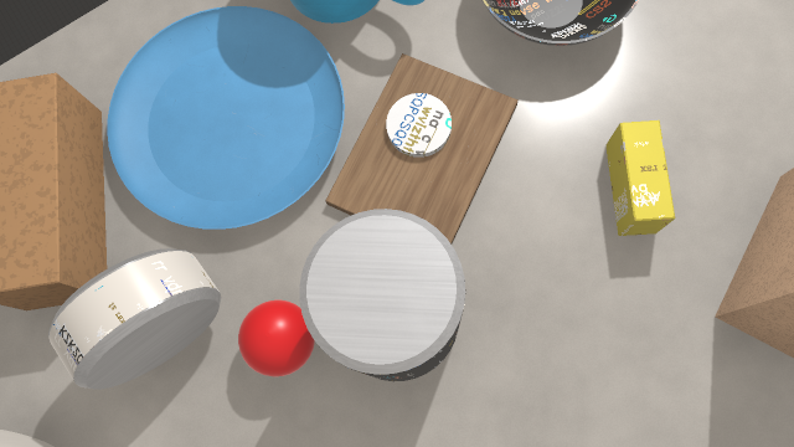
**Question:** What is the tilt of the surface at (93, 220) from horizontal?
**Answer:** 90°

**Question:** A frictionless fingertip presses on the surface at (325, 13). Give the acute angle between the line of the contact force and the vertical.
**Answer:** 84°

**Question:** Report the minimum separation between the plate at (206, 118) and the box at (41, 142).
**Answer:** 1 cm

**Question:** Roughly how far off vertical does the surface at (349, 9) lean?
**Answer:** 6°

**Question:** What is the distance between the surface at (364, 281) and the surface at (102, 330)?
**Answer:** 13 cm

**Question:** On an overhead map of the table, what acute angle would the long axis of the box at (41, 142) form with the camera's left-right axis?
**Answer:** 82°

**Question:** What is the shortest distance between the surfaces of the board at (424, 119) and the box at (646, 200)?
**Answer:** 6 cm

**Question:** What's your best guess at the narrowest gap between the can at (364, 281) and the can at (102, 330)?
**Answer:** 6 cm

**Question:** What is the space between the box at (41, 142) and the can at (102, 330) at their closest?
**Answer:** 2 cm

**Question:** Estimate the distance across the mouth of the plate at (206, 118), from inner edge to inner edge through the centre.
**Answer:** 15 cm

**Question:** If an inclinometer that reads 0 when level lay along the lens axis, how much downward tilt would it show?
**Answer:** 75°

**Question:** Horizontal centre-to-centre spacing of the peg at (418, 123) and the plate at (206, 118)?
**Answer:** 12 cm

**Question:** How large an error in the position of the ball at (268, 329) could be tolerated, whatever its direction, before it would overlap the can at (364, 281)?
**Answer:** 1 cm

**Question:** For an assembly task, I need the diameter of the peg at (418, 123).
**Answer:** 4 cm

